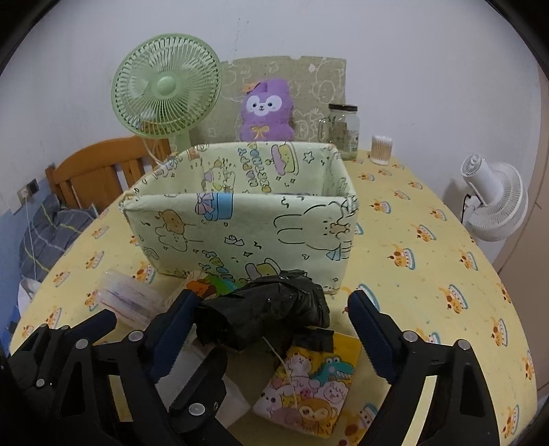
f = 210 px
The estimated depth of the green fan at pixel [164, 95] from the camera is twenty-seven centimetres.
The depth of the purple plush at pixel [265, 110] is forty-five centimetres.
Measured point to point, the wooden chair at pixel [96, 171] and the pale green cartoon-print fabric box at pixel [239, 233] are ninety-two centimetres apart.
Relative to the camera, the yellow cartoon-animal soft pack at pixel [313, 384] sits at a depth of ten centimetres.
Of the pair the crumpled black plastic bag at pixel [270, 316] and the pale green cartoon-print fabric box at pixel [239, 233], the one farther out is the pale green cartoon-print fabric box.
From the viewpoint, the swab tub at pixel [381, 149] is farther than the surface at [256, 254] by approximately twenty-eight centimetres.
